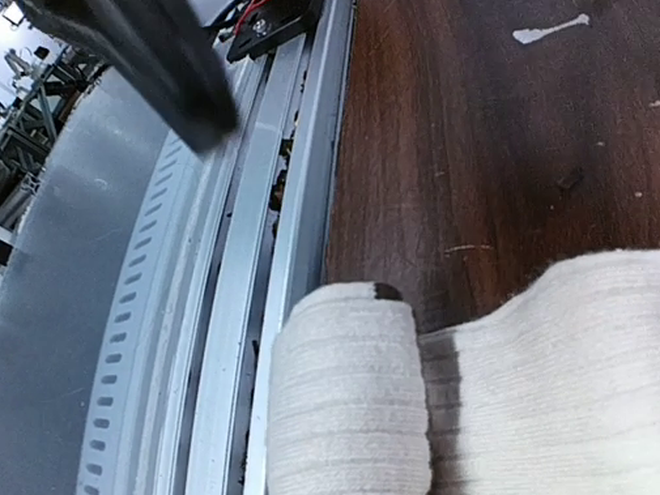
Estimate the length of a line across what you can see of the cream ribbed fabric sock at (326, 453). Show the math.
True span ≈ 3.2 cm
Endpoints: (268, 453), (428, 453)
Span in pixels = 428 - 268 = 160 px
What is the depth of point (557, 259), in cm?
10.6
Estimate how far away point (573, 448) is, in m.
0.073
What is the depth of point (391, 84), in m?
0.168
